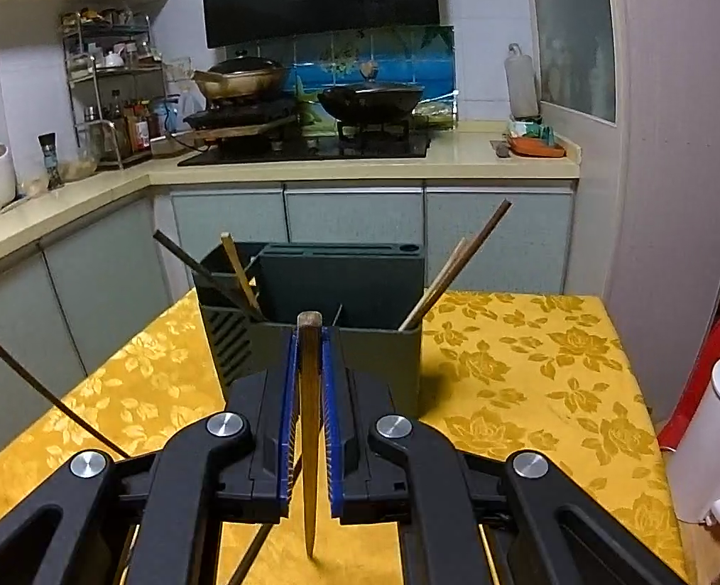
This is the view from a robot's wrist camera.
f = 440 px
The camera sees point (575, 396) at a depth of 42.9 cm.
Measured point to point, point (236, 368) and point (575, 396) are 36.1 cm apart.
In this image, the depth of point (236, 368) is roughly 42.7 cm.
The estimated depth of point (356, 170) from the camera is 104.2 cm.
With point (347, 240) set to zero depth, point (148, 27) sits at 23.1 cm.
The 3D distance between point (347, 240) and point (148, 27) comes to 123.9 cm.
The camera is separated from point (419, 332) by 37.4 cm.
